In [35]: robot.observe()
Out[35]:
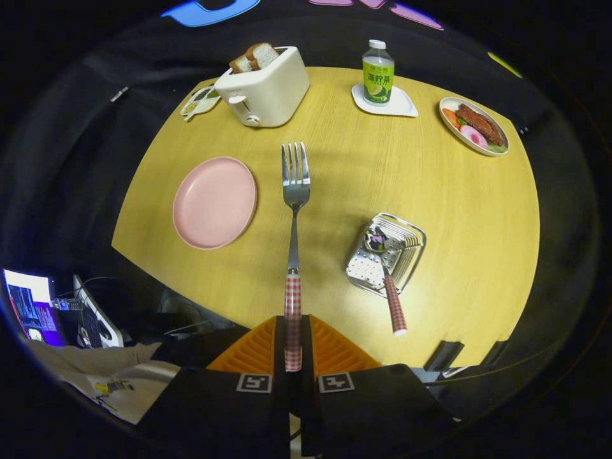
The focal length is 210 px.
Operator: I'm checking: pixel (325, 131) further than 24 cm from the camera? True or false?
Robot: True.
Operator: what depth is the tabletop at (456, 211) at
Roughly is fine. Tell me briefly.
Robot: Maybe 31 cm.
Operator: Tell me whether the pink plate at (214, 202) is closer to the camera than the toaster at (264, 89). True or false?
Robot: False.
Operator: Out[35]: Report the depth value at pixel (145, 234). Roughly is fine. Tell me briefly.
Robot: 43 cm from the camera.
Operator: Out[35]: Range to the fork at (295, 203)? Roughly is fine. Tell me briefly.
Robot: The fork at (295, 203) sits about 17 cm away.
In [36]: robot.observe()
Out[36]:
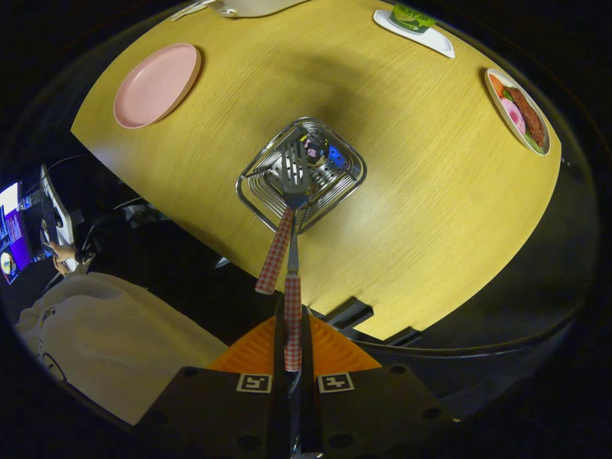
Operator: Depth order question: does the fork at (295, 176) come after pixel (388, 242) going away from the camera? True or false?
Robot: False.
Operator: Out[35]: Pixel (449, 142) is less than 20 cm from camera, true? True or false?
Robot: False.
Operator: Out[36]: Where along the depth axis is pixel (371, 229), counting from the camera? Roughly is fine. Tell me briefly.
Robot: Its depth is about 27 cm.
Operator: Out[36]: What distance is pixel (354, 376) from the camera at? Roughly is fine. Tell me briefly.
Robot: 6 cm from the camera.
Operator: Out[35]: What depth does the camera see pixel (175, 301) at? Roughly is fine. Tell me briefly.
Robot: Around 118 cm.
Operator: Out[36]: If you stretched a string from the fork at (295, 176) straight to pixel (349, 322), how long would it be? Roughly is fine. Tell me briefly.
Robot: It's about 30 cm.
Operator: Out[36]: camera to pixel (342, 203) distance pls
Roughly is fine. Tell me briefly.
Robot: Roughly 26 cm.
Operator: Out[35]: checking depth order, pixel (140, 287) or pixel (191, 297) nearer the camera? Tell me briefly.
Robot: Pixel (191, 297).
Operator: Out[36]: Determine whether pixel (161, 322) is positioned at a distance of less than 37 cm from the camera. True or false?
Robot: True.
